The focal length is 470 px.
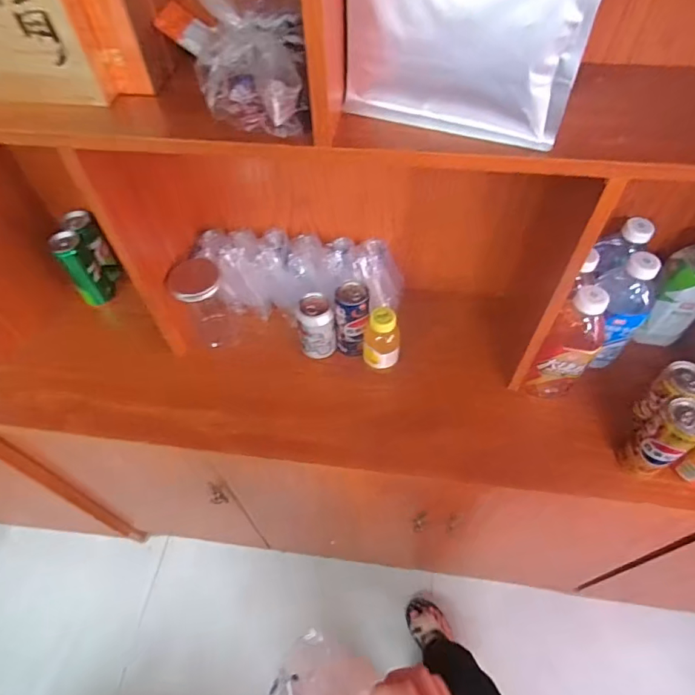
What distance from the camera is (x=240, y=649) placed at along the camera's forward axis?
1.28 metres

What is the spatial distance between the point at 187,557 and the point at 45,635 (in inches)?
17.82

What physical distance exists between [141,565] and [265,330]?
3.438 feet

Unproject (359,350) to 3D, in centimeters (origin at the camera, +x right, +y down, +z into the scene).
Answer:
(2.0, 0.5, 79.6)

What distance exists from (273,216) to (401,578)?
1042mm

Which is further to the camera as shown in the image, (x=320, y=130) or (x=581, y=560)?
(x=581, y=560)

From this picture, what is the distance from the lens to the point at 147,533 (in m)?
1.37

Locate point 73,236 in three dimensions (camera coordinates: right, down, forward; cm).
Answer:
(-48.6, -19.7, 82.9)

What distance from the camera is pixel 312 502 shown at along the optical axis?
96.6 centimetres

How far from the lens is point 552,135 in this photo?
1.505 ft

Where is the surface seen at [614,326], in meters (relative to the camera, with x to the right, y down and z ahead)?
(0.398, -0.032, 0.698)

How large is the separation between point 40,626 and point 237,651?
22.91 inches

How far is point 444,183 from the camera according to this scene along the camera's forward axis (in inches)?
29.19

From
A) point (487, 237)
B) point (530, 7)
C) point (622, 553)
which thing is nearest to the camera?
point (530, 7)

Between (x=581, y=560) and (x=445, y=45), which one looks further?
(x=581, y=560)

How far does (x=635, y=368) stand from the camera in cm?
78.4

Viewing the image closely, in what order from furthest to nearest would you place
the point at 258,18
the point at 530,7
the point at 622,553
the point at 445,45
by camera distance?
the point at 622,553, the point at 258,18, the point at 445,45, the point at 530,7

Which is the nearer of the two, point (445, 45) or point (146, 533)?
point (445, 45)

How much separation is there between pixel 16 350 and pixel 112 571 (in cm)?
92.5

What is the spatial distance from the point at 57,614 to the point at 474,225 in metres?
1.56

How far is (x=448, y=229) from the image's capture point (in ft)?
2.66

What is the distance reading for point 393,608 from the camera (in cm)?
129.9

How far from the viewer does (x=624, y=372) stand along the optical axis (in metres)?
0.79
